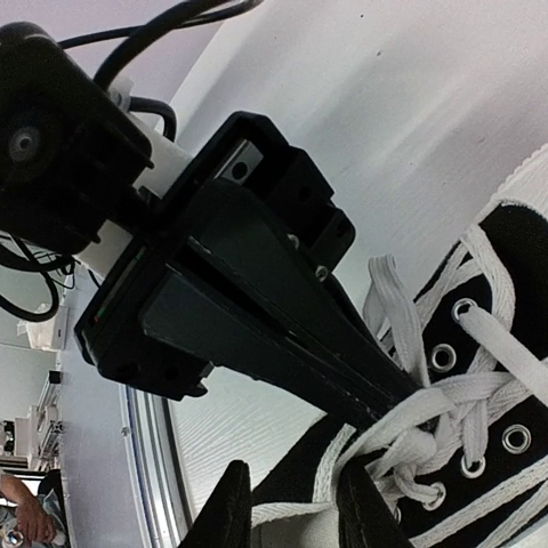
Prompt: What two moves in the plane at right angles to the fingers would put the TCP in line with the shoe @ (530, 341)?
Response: right 0.065 meters / up 0.027 meters

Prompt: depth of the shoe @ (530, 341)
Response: ~0.098 meters

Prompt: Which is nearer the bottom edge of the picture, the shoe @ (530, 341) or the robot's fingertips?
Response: the robot's fingertips

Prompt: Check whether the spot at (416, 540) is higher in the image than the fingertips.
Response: no

